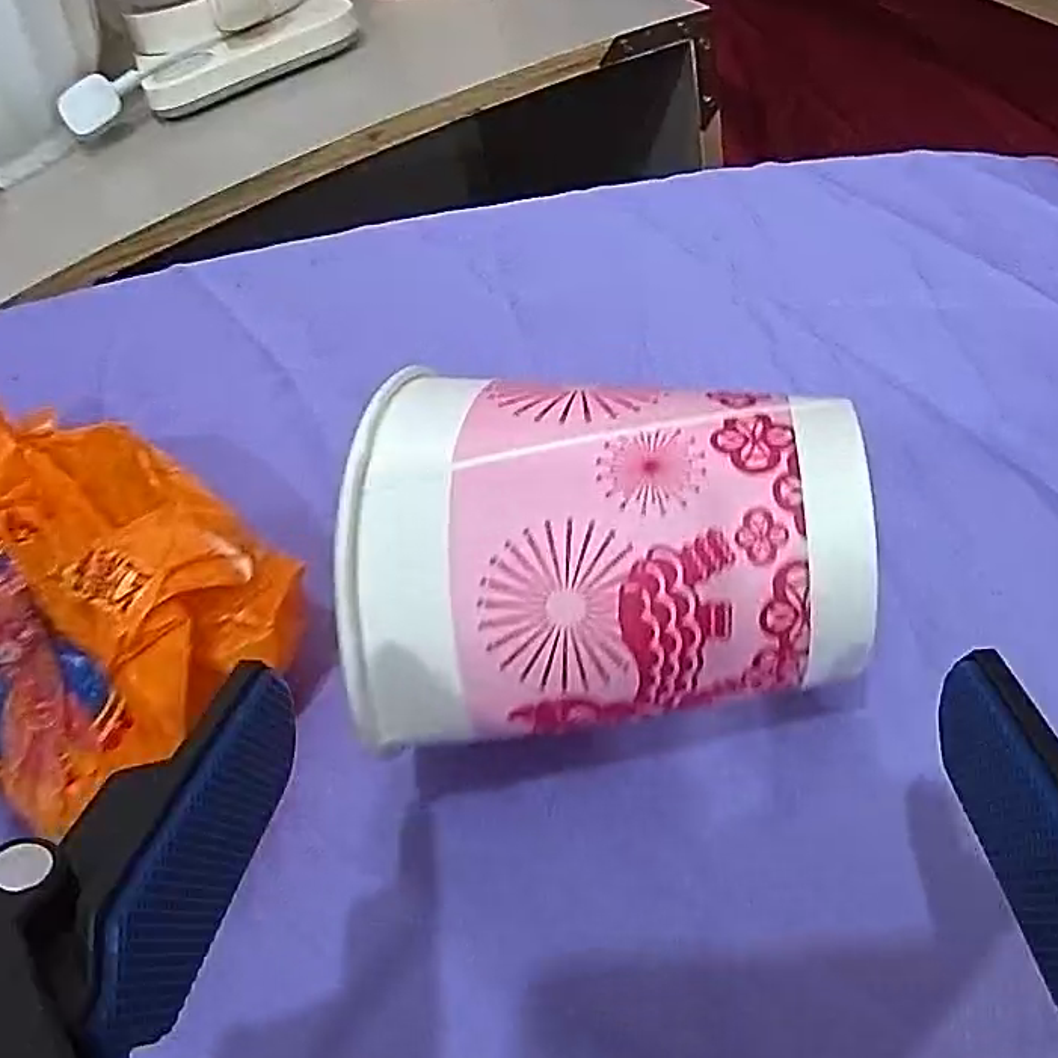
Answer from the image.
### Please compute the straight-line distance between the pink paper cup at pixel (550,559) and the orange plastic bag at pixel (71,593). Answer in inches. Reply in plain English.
Measured point to point, the pink paper cup at pixel (550,559) and the orange plastic bag at pixel (71,593) are 4 in apart.

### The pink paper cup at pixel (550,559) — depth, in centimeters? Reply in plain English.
In camera coordinates, the pink paper cup at pixel (550,559) has a depth of 14 cm.

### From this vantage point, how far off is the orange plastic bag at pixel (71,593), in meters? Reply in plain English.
The camera sees the orange plastic bag at pixel (71,593) at a depth of 0.17 m.

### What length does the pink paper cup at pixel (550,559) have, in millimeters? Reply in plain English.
The longest visible dimension of the pink paper cup at pixel (550,559) is 85 mm.

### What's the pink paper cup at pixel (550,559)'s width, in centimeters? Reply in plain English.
The true width of the pink paper cup at pixel (550,559) is 6 cm.

